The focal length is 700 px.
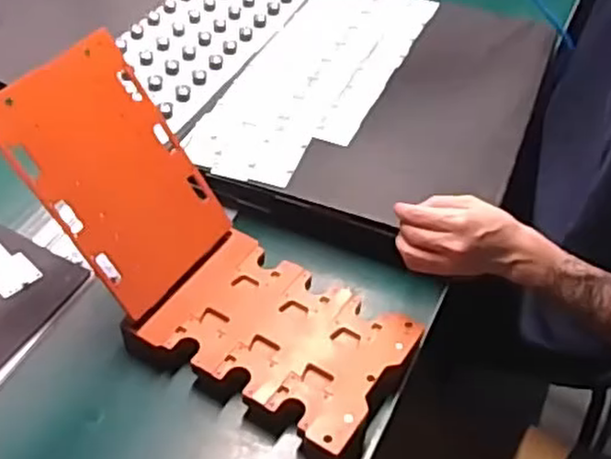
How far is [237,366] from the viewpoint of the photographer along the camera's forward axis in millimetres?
643

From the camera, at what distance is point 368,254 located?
805 mm

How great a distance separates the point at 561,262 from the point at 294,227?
298 mm

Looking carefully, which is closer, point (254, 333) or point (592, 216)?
point (254, 333)

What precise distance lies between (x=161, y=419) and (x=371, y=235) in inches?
12.35

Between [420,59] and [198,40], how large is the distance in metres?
0.33

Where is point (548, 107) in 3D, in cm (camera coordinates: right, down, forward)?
(32.1, -16.0, 96.6)

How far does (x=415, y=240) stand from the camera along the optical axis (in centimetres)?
66.9

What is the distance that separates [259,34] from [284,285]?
514mm

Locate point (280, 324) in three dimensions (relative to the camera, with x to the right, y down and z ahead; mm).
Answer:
(-25, 93, 679)

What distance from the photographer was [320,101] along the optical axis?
89.6 centimetres

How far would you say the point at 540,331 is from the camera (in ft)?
3.11

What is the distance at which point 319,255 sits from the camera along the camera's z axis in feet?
2.69

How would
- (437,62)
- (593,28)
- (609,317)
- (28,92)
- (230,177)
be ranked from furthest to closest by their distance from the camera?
(437,62), (593,28), (230,177), (609,317), (28,92)

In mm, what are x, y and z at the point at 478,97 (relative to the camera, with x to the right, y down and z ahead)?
(220, -166, 926)

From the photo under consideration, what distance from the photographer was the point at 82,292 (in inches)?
28.60

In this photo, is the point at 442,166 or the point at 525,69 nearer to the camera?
the point at 442,166

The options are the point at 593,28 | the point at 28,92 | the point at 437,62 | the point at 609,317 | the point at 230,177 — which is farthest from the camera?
the point at 437,62

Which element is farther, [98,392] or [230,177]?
[230,177]

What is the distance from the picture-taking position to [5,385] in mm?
651

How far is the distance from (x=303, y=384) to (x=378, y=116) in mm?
386

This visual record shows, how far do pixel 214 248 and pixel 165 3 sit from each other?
21.43 inches

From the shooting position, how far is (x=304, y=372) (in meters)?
0.64
